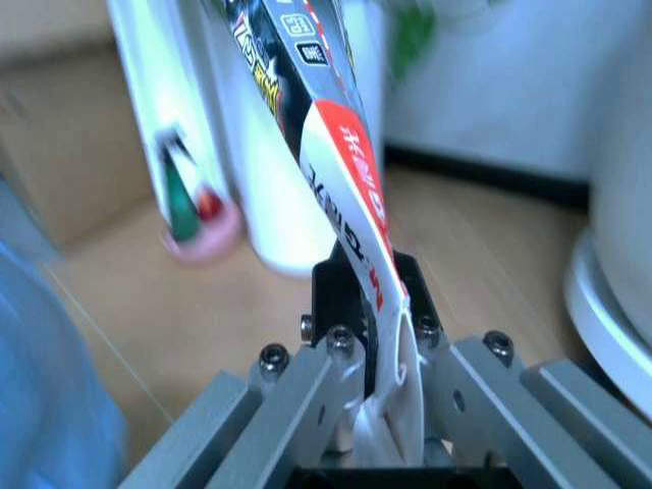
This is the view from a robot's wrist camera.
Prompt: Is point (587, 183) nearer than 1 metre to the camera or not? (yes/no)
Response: yes

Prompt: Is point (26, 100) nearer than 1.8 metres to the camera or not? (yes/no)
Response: yes

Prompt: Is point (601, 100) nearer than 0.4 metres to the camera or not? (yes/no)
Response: no

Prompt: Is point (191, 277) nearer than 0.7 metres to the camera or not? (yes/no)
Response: no

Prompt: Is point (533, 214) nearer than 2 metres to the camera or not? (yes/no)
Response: yes

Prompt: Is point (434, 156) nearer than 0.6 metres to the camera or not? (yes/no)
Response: no

